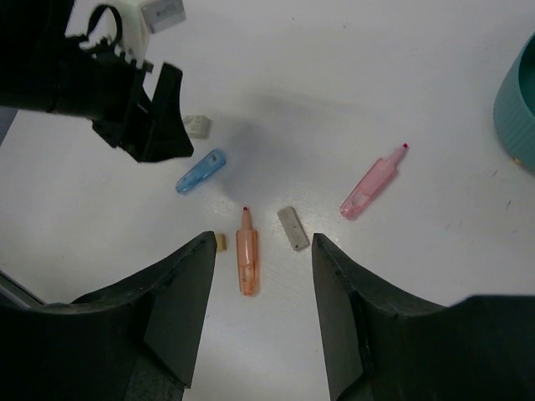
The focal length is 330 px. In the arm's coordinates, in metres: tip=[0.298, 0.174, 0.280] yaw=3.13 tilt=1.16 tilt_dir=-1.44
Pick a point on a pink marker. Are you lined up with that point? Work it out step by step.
Pink marker: pixel (379, 175)
Where the gripper would land if lowered vertically: (341, 269)
Offset right in the image ≈ 0.052 m
Offset up in the image ≈ 0.108 m
Image right, in the arm's axes = (cos(yaw), sin(yaw)) = (cos(3.13), sin(3.13)) = (-1.000, 0.012)
Image up, in the arm's axes = (-sin(yaw), cos(yaw)) = (-0.012, -1.000)
Move = offset right * image right + offset up * image up = 0.052 * (-1.000, 0.012) + 0.108 * (-0.012, -1.000) = (-0.053, -0.107) m
Goal = tip + move = (0.298, 0.174) + (-0.053, -0.107) = (0.245, 0.067) m
Distance to move = sqrt((-0.053)^2 + (-0.107)^2) = 0.119 m
Lined up (within 0.02 m)? 0.119 >= 0.02, so no
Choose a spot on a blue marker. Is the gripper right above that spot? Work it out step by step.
Blue marker: pixel (214, 160)
Where the gripper would land if lowered vertically: (341, 269)
Offset right in the image ≈ -0.169 m
Offset up in the image ≈ 0.152 m
Image right, in the arm's axes = (cos(yaw), sin(yaw)) = (cos(3.13), sin(3.13)) = (-1.000, 0.012)
Image up, in the arm's axes = (-sin(yaw), cos(yaw)) = (-0.012, -1.000)
Move = offset right * image right + offset up * image up = -0.169 * (-1.000, 0.012) + 0.152 * (-0.012, -1.000) = (0.167, -0.154) m
Goal = tip + move = (0.298, 0.174) + (0.167, -0.154) = (0.465, 0.020) m
Distance to move = sqrt(0.167^2 + (-0.154)^2) = 0.227 m
Lined up (within 0.02 m)? 0.227 >= 0.02, so no
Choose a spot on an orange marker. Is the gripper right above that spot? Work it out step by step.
Orange marker: pixel (246, 236)
Where the gripper would land if lowered vertically: (341, 269)
Offset right in the image ≈ -0.119 m
Offset up in the image ≈ 0.044 m
Image right, in the arm's axes = (cos(yaw), sin(yaw)) = (cos(3.13), sin(3.13)) = (-1.000, 0.012)
Image up, in the arm's axes = (-sin(yaw), cos(yaw)) = (-0.012, -1.000)
Move = offset right * image right + offset up * image up = -0.119 * (-1.000, 0.012) + 0.044 * (-0.012, -1.000) = (0.118, -0.045) m
Goal = tip + move = (0.298, 0.174) + (0.118, -0.045) = (0.416, 0.129) m
Distance to move = sqrt(0.118^2 + (-0.045)^2) = 0.126 m
Lined up (within 0.02 m)? 0.126 >= 0.02, so no
